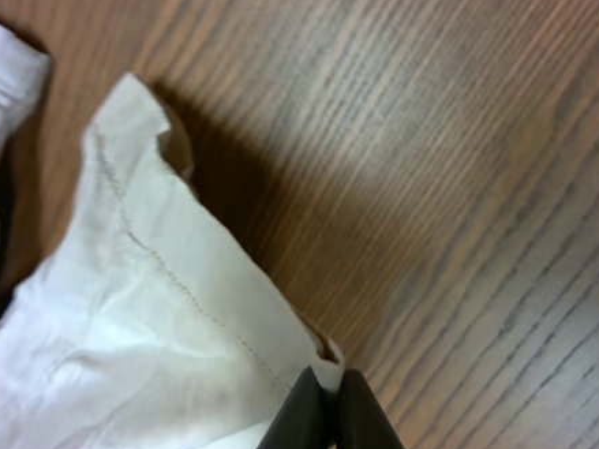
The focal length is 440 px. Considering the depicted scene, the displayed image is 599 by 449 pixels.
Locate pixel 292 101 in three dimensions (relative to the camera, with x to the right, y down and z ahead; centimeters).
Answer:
(-0.3, -5.3, 19.2)

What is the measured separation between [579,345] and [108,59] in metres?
0.25

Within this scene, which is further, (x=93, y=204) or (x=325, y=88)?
(x=93, y=204)

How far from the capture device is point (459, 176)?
178 mm

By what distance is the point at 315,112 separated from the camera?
0.19 meters

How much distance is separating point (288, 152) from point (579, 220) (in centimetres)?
12.3

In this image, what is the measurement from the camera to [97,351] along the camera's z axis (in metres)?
0.25

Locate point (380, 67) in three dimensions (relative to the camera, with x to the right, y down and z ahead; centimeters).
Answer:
(3.3, -6.4, 17.9)

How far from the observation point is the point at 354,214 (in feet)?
0.64

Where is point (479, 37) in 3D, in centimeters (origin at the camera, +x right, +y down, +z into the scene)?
(7.0, -7.2, 16.6)

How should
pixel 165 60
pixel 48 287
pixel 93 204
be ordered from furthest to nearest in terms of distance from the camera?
pixel 48 287 > pixel 93 204 > pixel 165 60

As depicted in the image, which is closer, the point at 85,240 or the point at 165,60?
the point at 165,60

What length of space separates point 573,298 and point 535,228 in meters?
0.03

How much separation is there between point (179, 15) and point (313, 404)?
184 millimetres

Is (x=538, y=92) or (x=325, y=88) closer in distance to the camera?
(x=538, y=92)

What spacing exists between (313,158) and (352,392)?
13.1cm

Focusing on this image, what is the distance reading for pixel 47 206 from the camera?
0.24m

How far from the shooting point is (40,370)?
27.1 cm

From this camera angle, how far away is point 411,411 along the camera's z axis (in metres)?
0.20

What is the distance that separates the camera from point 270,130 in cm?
19.8

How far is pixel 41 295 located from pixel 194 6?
7.01 inches

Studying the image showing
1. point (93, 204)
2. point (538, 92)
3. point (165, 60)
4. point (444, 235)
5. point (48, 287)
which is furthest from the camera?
point (48, 287)

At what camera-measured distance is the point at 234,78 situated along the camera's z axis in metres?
0.20
